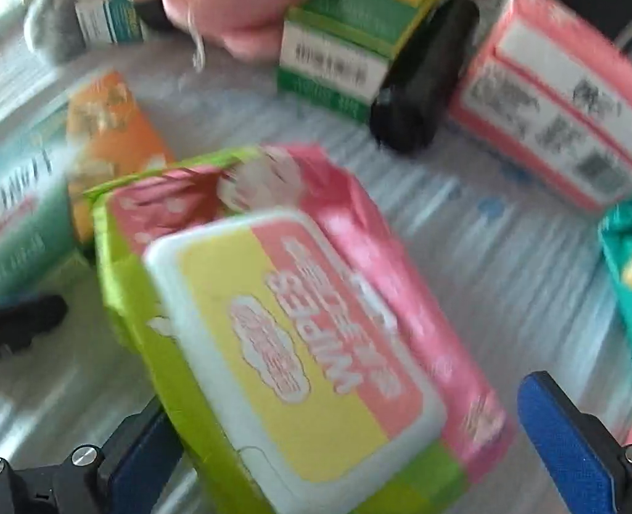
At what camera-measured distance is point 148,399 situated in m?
0.124

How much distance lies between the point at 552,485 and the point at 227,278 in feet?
0.538

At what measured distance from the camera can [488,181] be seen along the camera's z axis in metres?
0.182

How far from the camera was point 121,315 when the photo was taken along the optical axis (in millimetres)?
84

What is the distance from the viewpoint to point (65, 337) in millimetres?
127

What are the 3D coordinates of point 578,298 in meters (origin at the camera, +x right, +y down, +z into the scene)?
(0.136, 0.022, 0.163)

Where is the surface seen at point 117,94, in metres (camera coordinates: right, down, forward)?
(-0.097, -0.077, 0.153)

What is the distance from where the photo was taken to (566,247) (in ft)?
0.570

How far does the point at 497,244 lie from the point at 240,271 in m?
0.129

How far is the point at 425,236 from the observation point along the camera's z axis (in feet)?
0.538

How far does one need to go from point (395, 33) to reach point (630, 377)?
0.716 ft

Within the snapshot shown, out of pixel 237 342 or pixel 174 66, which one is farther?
pixel 174 66

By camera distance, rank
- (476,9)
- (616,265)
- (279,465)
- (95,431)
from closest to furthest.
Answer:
(279,465), (95,431), (616,265), (476,9)

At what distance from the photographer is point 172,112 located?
17.3 centimetres

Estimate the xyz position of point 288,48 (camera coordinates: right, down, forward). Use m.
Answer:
(-0.016, -0.100, 0.163)

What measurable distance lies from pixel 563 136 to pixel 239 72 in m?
0.173

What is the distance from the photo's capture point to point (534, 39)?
4.89 inches

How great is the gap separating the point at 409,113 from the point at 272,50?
0.248 ft

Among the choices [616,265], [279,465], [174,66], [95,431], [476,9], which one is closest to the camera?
[279,465]

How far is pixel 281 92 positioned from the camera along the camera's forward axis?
187mm

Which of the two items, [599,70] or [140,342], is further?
[599,70]

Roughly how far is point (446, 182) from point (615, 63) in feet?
0.351
